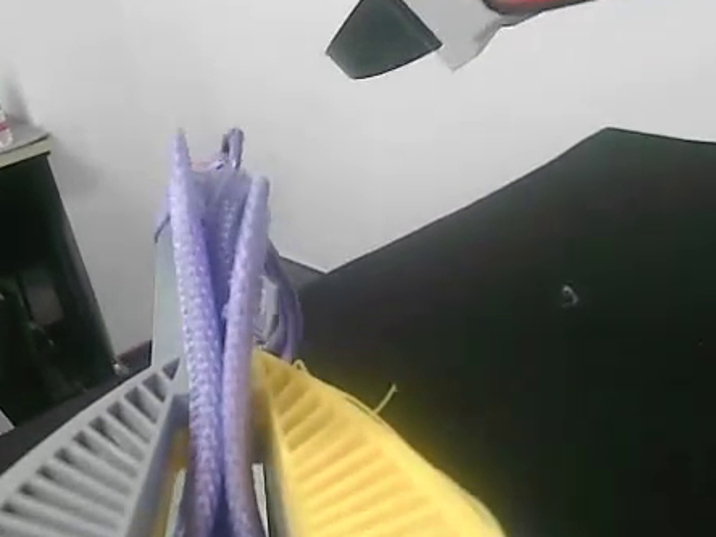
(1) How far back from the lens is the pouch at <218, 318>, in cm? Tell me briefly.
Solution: Along the camera's viewing axis, the pouch at <218, 318> is 12.2 cm out.
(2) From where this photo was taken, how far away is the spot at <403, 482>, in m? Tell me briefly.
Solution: Measured from the camera, the spot at <403, 482> is 0.097 m away.
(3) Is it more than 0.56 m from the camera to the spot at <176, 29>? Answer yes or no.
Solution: Yes
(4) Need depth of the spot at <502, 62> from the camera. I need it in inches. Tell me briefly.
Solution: Measured from the camera, the spot at <502, 62> is 35.1 in away.
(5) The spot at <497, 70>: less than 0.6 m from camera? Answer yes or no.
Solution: No
